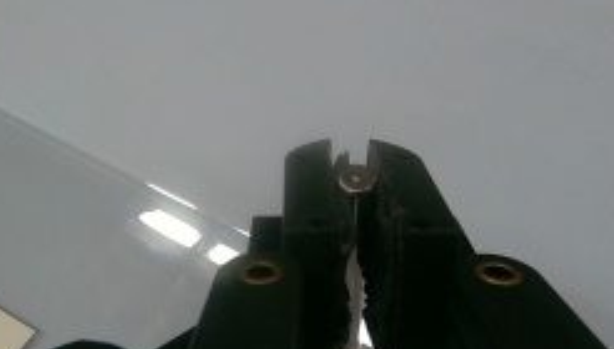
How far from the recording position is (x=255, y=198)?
0.171m

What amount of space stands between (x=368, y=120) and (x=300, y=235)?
0.117 metres

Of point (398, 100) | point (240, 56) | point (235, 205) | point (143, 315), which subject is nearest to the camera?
point (143, 315)

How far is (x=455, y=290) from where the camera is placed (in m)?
0.071

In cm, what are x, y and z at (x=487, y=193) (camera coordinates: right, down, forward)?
(5.5, 0.6, 16.6)

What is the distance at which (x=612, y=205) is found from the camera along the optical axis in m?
0.160

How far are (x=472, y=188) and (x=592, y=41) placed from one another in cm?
9.0

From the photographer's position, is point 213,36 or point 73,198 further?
point 213,36

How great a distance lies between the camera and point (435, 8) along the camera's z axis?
0.750 ft

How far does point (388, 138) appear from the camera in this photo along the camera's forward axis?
0.183 m

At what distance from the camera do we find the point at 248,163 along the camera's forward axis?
18.1cm

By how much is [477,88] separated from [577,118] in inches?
1.35

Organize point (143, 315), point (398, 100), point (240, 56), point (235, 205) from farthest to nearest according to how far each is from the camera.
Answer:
point (240, 56), point (398, 100), point (235, 205), point (143, 315)

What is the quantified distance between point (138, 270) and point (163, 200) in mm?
26

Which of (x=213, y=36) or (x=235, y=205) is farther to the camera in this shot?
(x=213, y=36)

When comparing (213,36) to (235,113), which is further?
(213,36)

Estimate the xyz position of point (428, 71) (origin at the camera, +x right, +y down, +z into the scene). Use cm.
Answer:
(4.5, -3.9, 20.4)

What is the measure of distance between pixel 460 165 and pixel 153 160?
0.102 metres

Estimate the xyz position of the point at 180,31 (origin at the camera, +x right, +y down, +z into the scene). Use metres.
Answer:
(-0.054, -0.062, 0.232)

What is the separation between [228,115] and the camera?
19.6cm

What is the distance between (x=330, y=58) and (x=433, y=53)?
40mm

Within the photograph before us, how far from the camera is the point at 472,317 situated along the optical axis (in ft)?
0.213

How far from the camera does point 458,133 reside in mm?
183
